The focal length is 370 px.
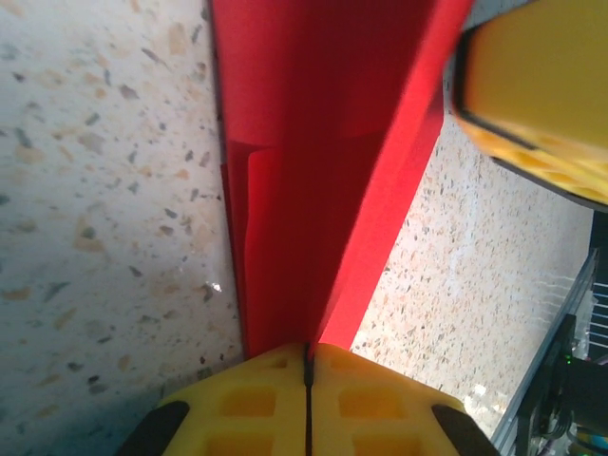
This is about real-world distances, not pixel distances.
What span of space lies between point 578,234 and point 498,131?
0.459 meters

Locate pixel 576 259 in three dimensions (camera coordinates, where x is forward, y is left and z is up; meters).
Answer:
(0.444, -0.330, -0.039)

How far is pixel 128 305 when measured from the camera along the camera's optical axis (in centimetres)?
6.4

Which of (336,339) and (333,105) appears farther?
(336,339)

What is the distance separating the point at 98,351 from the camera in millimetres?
61

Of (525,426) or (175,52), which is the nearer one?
(175,52)

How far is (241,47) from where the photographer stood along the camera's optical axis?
6.9cm

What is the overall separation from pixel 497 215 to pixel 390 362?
0.380 ft

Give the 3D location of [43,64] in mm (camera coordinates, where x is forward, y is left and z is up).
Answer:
(51, 36, 23)

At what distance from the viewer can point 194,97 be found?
0.222 feet

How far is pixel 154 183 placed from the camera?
0.065m

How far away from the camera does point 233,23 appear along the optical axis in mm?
67

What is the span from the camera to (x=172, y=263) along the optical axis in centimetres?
6.9

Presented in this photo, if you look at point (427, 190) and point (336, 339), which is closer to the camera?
point (336, 339)

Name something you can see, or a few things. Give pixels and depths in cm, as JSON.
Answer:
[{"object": "paper", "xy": [313, 142], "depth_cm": 7.5}]

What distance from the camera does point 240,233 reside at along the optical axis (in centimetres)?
7.7

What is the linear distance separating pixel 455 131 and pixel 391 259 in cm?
6.4
